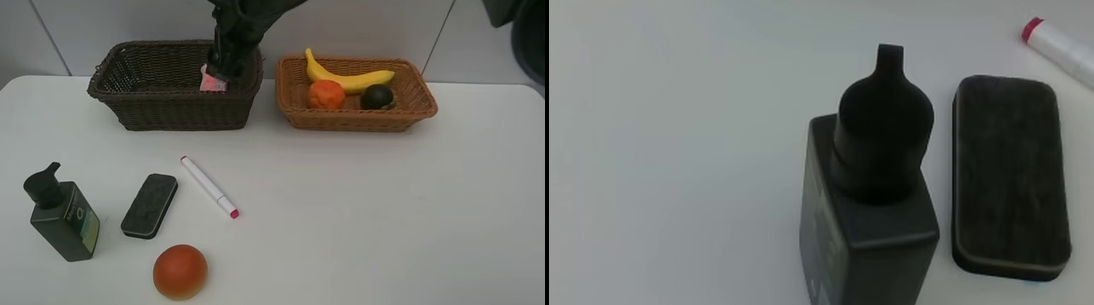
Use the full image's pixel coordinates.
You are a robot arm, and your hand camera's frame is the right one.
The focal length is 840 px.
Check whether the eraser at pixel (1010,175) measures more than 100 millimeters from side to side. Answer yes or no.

no

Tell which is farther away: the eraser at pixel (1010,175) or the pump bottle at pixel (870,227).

the eraser

